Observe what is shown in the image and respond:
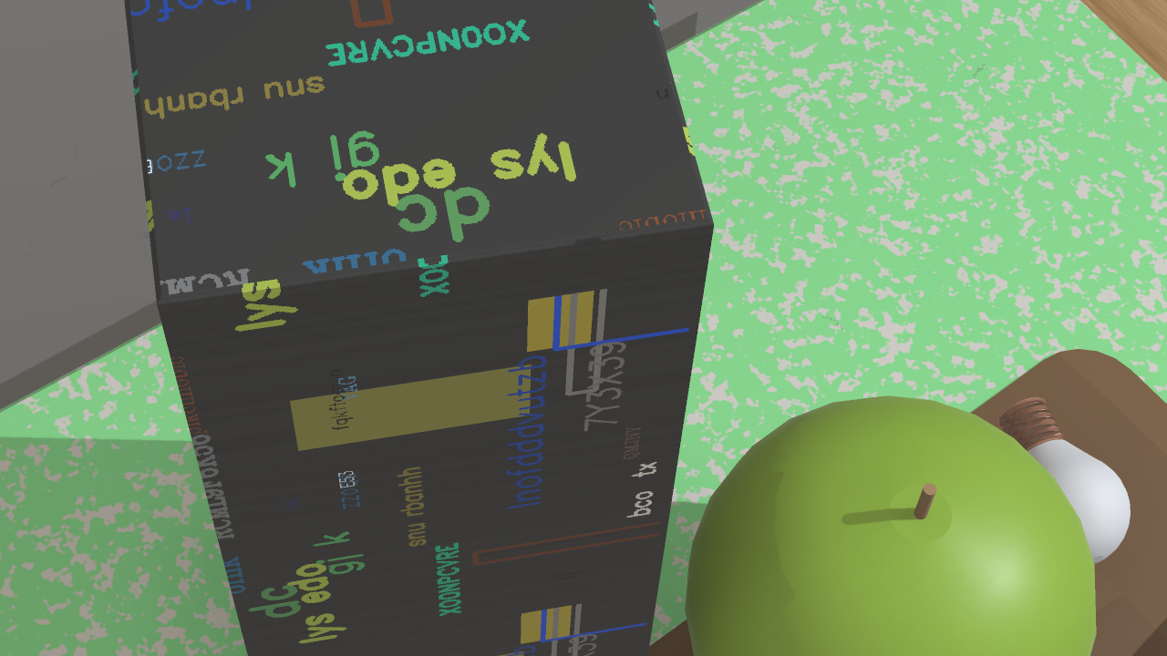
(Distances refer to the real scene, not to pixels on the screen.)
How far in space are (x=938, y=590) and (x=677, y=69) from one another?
0.203m

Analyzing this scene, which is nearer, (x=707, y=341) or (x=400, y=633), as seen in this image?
(x=400, y=633)

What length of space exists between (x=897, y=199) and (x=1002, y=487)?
142mm

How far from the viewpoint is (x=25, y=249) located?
0.541m

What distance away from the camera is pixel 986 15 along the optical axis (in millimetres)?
566

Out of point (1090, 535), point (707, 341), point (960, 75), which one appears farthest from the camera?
point (960, 75)

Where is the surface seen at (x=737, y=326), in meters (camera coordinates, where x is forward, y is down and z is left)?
(0.511, 0.000, -0.037)

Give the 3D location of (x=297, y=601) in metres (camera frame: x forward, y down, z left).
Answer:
(0.357, 0.047, 0.049)

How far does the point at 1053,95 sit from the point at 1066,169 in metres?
0.024

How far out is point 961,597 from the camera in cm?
39.3

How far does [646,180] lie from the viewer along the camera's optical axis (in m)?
0.285

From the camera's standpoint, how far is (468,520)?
0.344 metres

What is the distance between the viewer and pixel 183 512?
480mm

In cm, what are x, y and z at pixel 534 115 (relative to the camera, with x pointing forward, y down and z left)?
(29.0, -2.9, 0.7)

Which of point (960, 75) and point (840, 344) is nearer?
point (840, 344)

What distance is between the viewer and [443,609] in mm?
371

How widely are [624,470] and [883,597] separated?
0.255 ft

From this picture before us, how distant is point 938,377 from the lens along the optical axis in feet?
1.659

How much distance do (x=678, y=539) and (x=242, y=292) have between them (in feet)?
0.732

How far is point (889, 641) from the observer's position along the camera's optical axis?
392 millimetres

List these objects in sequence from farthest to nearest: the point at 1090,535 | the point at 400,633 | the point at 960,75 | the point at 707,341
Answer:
the point at 960,75 > the point at 707,341 > the point at 1090,535 > the point at 400,633

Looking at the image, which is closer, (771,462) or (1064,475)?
(771,462)

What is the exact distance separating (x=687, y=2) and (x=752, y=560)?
28.5 cm
